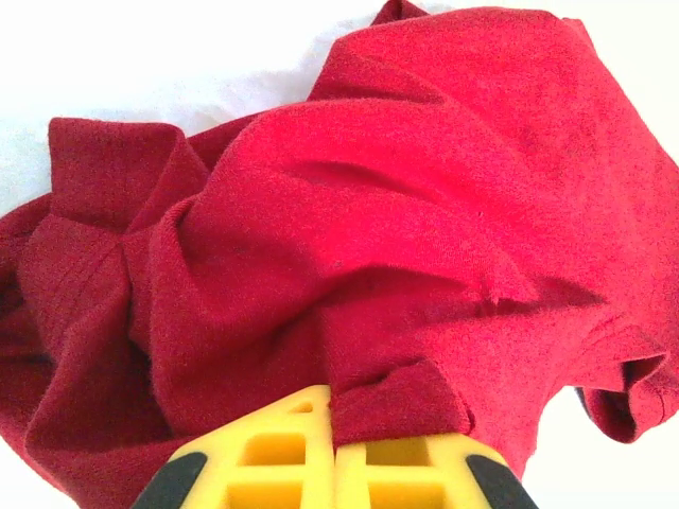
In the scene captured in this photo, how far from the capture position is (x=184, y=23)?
0.174m

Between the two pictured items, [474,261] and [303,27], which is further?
[303,27]

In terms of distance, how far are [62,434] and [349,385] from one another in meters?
0.084

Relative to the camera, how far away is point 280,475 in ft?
0.195

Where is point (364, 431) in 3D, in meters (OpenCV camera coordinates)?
(0.005, 0.030, 0.071)

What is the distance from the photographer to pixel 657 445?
331 millimetres

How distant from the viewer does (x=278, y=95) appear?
19.2 centimetres

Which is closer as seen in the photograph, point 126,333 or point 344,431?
point 344,431

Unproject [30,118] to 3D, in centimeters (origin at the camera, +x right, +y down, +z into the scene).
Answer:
(-10.7, -5.0, 14.7)

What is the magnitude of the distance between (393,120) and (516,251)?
6.7 cm

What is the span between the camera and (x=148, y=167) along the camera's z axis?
0.468 feet

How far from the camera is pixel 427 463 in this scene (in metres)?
0.065

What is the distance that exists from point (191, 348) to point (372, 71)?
0.118 metres

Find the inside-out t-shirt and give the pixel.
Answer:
(424, 203)

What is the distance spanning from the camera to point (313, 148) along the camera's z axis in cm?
12.1

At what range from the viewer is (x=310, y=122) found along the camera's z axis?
0.121 m

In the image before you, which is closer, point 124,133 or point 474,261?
point 474,261
